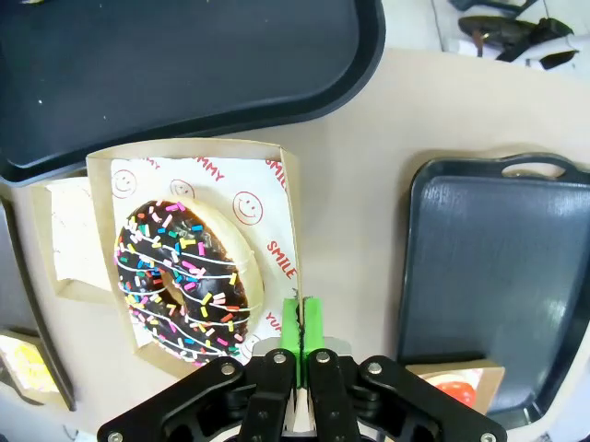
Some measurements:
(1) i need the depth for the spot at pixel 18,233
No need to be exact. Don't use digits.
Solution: Thirty-five centimetres
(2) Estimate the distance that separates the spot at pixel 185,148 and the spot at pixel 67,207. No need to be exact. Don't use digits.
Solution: Twenty-nine centimetres
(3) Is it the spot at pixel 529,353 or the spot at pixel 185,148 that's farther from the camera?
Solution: The spot at pixel 529,353
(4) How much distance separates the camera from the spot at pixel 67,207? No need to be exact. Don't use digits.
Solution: Thirty-three centimetres
